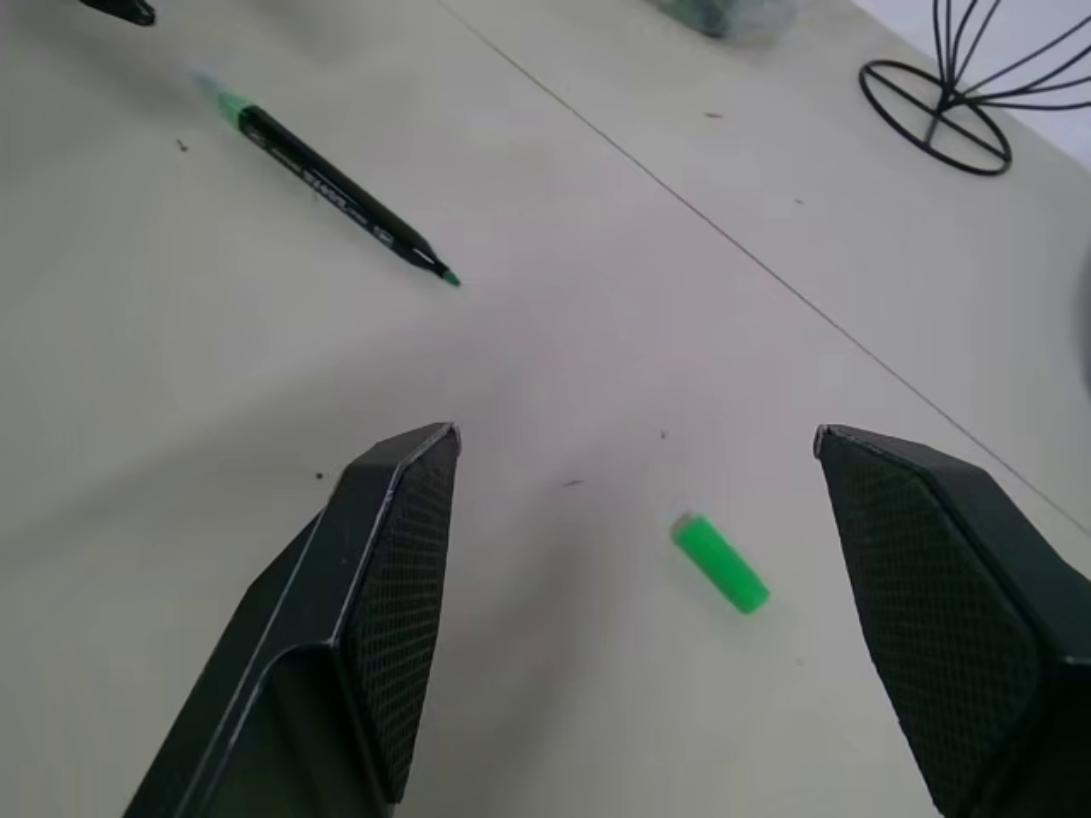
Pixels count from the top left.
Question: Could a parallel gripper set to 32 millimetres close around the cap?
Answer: Yes

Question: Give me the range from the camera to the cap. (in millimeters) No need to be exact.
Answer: Roughly 219 millimetres

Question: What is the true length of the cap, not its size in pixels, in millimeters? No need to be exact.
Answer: Roughly 38 millimetres

